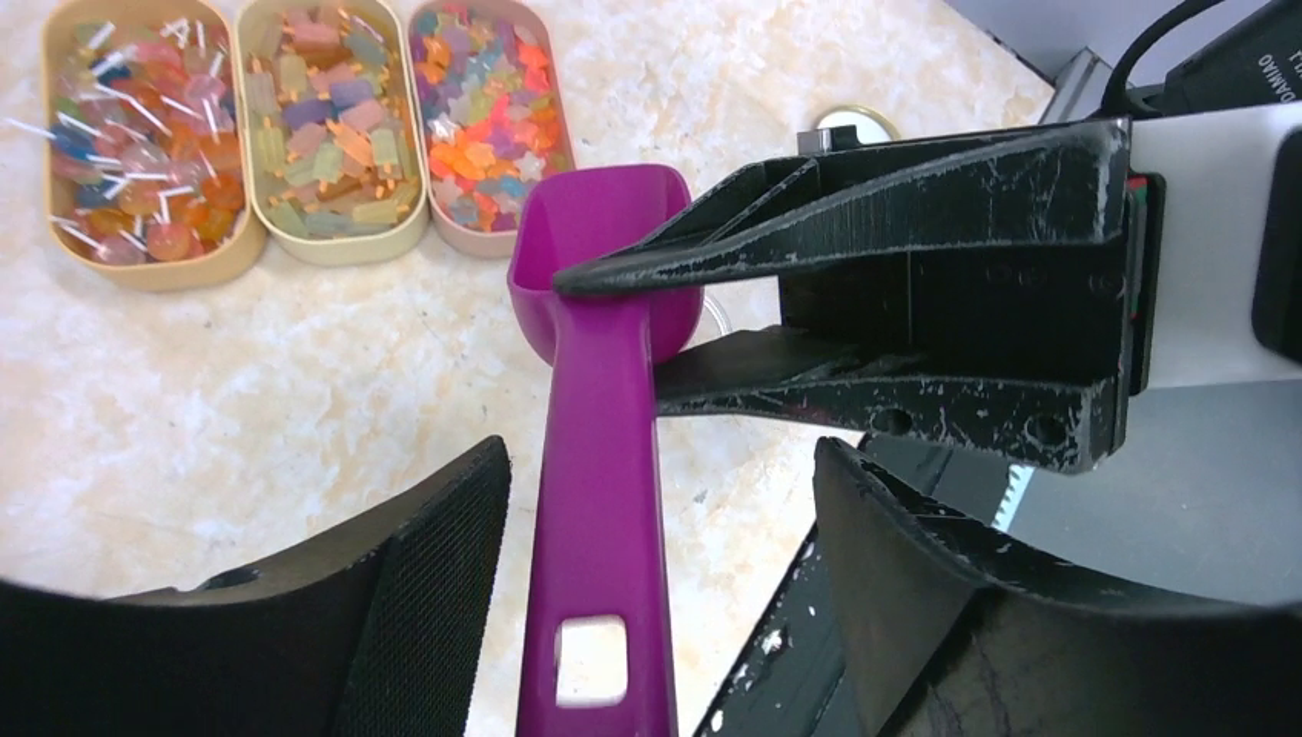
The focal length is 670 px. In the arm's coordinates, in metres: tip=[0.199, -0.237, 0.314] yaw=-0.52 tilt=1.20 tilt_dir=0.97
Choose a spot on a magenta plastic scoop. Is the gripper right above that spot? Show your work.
Magenta plastic scoop: at (594, 208)
Spot straight below the gripper: (560, 540)
Error right in the picture ~ -0.011 m, ignoring height (the point only appears right of the landing spot because of the viewpoint)
Error up in the picture ~ 0.098 m
Picture right, in the arm's axes = (cos(yaw), sin(yaw)) = (cos(-0.52), sin(-0.52)) = (0.868, -0.497)
Picture up, in the arm's axes = (-sin(yaw), cos(yaw)) = (0.497, 0.868)
Move = error right * picture right + error up * picture up = -0.011 * (0.868, -0.497) + 0.098 * (0.497, 0.868) = (0.039, 0.091) m
New position = tip + move = (0.199, -0.237) + (0.039, 0.091) = (0.238, -0.146) m
Distance to move = sqrt(0.039**2 + 0.091**2) = 0.099 m
Lined up (within 0.02 m)? 0.099 >= 0.02, so no
